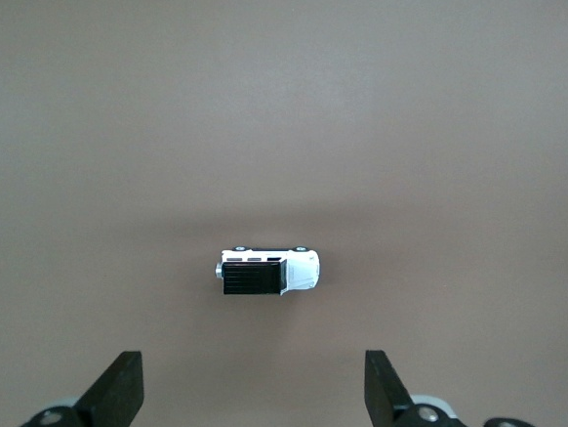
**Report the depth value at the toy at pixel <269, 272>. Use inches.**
Estimated at 18.0 in.

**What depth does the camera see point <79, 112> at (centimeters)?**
Maybe 47.2 cm.

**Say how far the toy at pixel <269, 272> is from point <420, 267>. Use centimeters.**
Roughly 21.0 cm.

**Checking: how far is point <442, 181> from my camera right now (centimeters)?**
About 49.6 cm from the camera.

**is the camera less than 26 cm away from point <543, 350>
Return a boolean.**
False

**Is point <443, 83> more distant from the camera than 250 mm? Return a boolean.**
True

